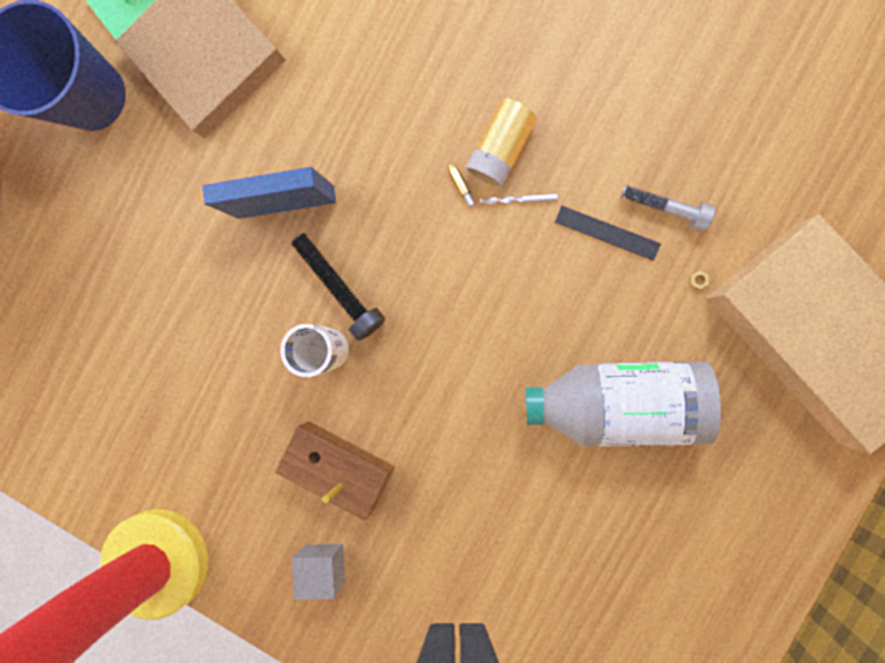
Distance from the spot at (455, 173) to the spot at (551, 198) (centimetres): 8.1 cm
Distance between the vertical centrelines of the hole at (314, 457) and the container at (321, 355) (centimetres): 8.7 cm
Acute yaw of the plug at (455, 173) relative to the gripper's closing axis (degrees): 64°
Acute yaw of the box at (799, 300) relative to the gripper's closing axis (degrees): 50°
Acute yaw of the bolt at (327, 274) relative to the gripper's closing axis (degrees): 51°
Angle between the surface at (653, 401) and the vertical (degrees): 81°
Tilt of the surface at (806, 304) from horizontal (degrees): 0°
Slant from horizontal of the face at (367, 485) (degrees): 0°
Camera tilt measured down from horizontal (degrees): 83°
